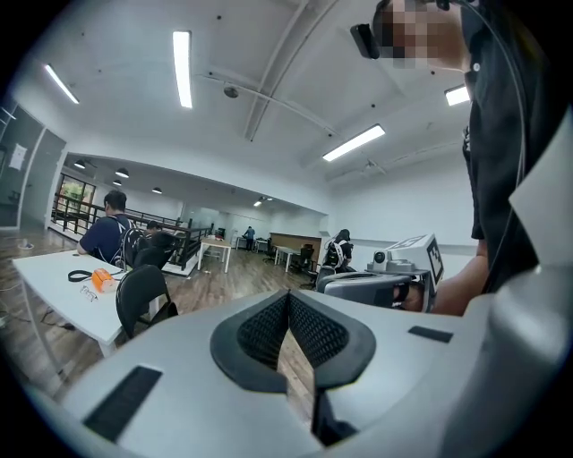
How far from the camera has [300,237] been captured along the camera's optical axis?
215.20 inches

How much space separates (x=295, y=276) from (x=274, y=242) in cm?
300.3

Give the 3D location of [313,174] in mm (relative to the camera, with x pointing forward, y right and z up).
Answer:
(3862, 811, 1499)

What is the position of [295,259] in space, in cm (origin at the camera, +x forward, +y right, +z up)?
(497.6, 34.5, -133.2)

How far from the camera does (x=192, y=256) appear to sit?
3535 mm

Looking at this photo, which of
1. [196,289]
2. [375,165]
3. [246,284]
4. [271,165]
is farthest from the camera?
[271,165]

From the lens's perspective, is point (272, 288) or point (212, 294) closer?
point (212, 294)

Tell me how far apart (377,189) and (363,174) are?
20.75 inches

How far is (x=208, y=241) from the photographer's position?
133.83 inches

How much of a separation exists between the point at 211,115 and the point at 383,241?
473.1 cm

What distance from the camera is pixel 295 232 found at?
585.4cm

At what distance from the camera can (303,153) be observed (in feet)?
10.712

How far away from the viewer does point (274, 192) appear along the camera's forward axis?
3296 mm

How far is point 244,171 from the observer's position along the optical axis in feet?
9.770

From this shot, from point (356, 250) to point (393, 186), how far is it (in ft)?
5.772

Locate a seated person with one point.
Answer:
(107, 233)

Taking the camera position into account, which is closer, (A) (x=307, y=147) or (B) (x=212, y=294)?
(B) (x=212, y=294)

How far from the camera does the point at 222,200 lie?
18.153 feet
